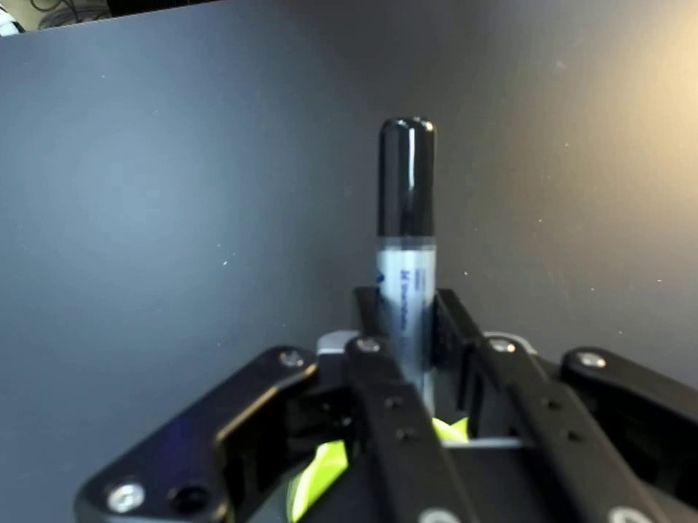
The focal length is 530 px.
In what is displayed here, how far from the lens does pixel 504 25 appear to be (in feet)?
1.458

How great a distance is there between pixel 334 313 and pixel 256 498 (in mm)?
229

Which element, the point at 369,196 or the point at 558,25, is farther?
the point at 558,25

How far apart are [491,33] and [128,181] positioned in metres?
0.306

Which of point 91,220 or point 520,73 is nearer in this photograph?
point 91,220

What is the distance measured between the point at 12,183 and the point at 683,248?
0.458 m

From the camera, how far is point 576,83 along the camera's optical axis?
434mm

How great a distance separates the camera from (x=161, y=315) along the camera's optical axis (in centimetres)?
31.8

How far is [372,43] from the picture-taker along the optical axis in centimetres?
41.7

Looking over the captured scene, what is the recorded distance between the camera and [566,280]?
37.0 cm

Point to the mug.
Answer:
(321, 471)

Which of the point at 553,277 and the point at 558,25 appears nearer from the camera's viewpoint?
the point at 553,277

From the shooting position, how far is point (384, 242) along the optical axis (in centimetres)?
16.5

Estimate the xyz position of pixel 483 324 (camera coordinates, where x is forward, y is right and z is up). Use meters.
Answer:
(0.349, 0.085, -0.040)

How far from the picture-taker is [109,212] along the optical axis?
0.336m

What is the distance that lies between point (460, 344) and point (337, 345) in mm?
32

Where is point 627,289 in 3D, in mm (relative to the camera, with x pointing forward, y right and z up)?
(374, 187, -19)

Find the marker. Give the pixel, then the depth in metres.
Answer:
(406, 192), 0.163 metres

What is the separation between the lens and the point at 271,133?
14.77 inches
